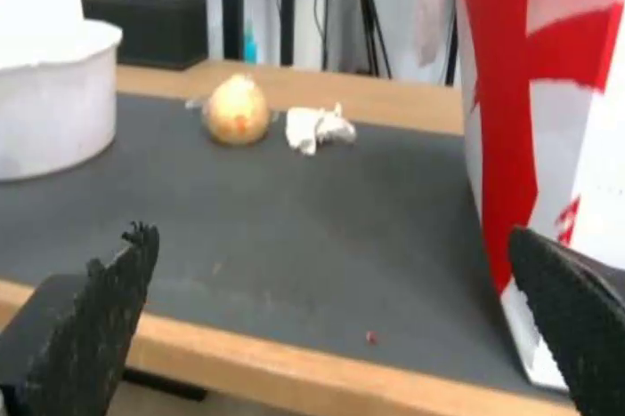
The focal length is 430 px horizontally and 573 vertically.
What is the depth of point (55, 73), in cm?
40.2
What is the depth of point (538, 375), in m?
0.26
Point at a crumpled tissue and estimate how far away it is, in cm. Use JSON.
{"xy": [317, 129], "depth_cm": 52.4}
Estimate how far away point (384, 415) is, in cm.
25.6
